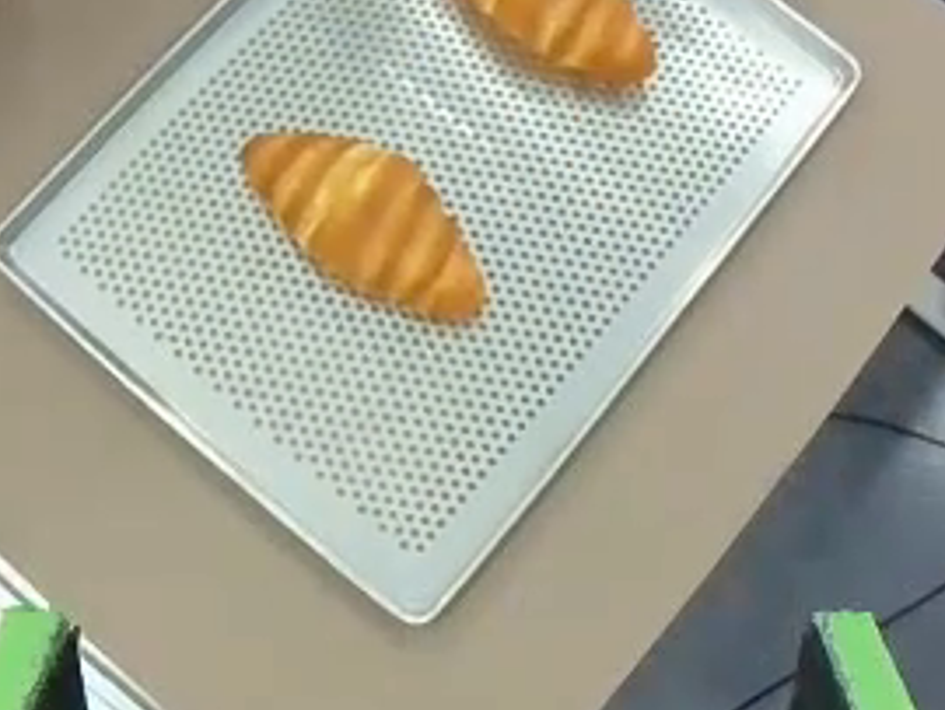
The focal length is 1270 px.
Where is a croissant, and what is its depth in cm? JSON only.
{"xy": [358, 204], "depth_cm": 62.9}
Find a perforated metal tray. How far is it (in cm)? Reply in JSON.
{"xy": [397, 438], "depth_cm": 64.4}
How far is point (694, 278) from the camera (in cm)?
66.4
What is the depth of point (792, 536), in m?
1.542
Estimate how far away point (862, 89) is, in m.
0.714
